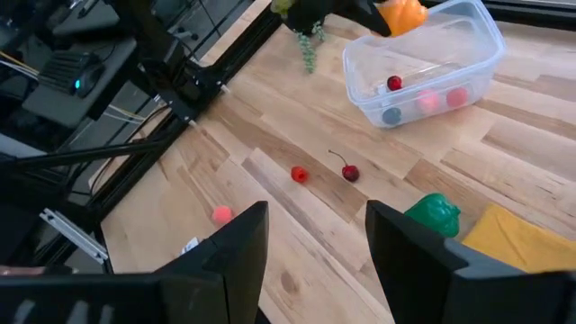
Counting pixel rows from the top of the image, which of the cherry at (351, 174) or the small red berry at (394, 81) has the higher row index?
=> the cherry
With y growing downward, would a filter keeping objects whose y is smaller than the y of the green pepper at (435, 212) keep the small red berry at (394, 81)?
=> yes
